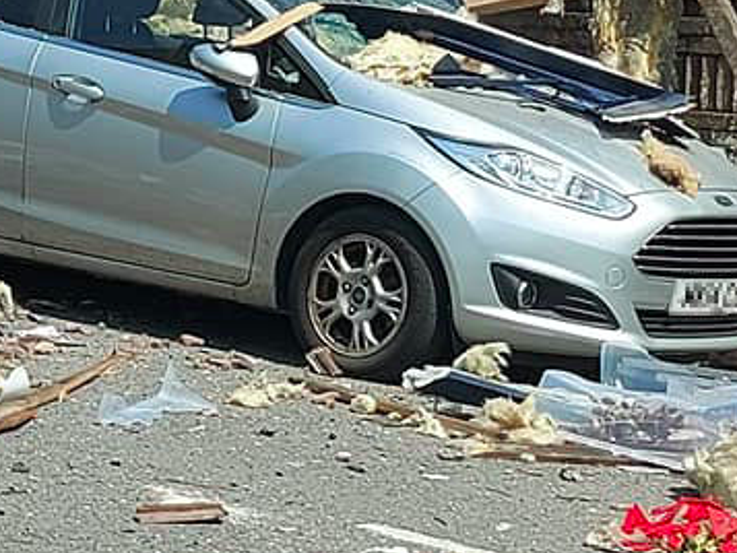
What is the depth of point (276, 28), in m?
9.430
